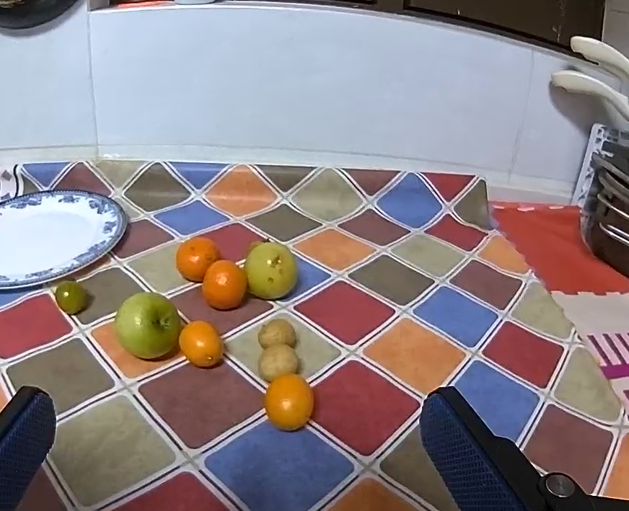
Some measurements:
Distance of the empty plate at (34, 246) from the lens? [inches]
16.2 in

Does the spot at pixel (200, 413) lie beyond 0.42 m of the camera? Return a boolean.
false

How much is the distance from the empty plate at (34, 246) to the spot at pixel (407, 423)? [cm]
40.6 cm

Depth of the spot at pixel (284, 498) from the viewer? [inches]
9.1 in

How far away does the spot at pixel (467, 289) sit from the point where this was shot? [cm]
43.9 cm

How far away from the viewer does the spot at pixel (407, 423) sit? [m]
0.290 m

